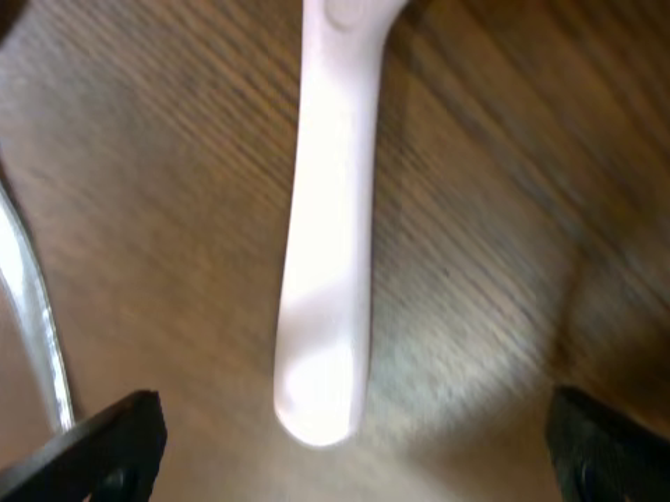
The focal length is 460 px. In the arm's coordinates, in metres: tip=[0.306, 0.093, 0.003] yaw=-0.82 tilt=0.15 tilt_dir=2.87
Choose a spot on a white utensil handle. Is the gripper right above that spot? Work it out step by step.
White utensil handle: at (324, 299)
Where the gripper would land: (360, 378)
Error right in the picture ≈ -0.008 m
Error up in the picture ≈ 0.022 m
Picture right, in the arm's axes = (cos(yaw), sin(yaw)) = (cos(-0.82), sin(-0.82)) = (0.682, -0.731)
Picture up, in the arm's axes = (-sin(yaw), cos(yaw)) = (0.731, 0.682)
Move = error right × picture right + error up × picture up = -0.008 × (0.682, -0.731) + 0.022 × (0.731, 0.682) = (0.011, 0.021) m
Goal = tip + move = (0.306, 0.093) + (0.011, 0.021) = (0.317, 0.114) m
Distance to move = √(0.011² + 0.021²) = 0.024 m
Lined up (within 0.02 m)? 0.024 ≥ 0.02, so no
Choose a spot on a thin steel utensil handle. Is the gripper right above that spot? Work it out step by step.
Thin steel utensil handle: at (2, 230)
Where the gripper would land: (360, 378)
Error right in the picture ≈ -0.079 m
Error up in the picture ≈ 0.031 m
Picture right, in the arm's axes = (cos(yaw), sin(yaw)) = (cos(-0.82), sin(-0.82)) = (0.682, -0.731)
Picture up, in the arm's axes = (-sin(yaw), cos(yaw)) = (0.731, 0.682)
Move = error right × picture right + error up × picture up = -0.079 × (0.682, -0.731) + 0.031 × (0.731, 0.682) = (-0.031, 0.079) m
Goal = tip + move = (0.306, 0.093) + (-0.031, 0.079) = (0.275, 0.172) m
Distance to move = √((-0.031)² + 0.079²) = 0.085 m
Lined up (within 0.02 m)? 0.085 ≥ 0.02, so no
